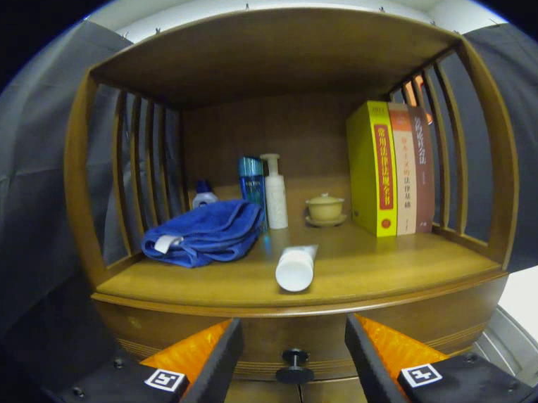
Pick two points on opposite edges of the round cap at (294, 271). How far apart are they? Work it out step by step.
True size ≈ 3.9 cm
Edges: (276, 271), (313, 271)
Size in the image = 313 − 276 = 37 px
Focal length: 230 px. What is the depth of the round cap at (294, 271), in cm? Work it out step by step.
Distance = focal length × true size ÷ size in the image = 230 × 3.9 ÷ 37 = 24.2 cm
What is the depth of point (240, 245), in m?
0.354
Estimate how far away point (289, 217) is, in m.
0.600
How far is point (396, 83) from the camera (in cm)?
42.6
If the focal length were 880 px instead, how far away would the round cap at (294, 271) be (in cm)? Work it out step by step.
Distance = focal length × true size ÷ size in the image = 880 × 3.9 ÷ 37 = 92.8 cm
